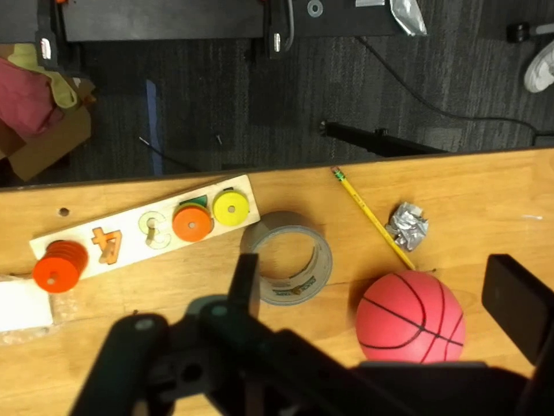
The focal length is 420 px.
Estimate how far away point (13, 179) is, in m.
1.19
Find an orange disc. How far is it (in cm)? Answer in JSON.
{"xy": [193, 221], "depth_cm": 40.4}
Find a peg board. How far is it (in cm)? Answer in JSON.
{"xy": [134, 250], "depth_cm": 42.3}
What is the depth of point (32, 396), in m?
0.46
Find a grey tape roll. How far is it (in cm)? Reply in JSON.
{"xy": [285, 292], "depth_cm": 45.7}
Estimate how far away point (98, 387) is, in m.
0.09
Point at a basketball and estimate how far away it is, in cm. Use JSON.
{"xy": [411, 330], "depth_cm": 43.1}
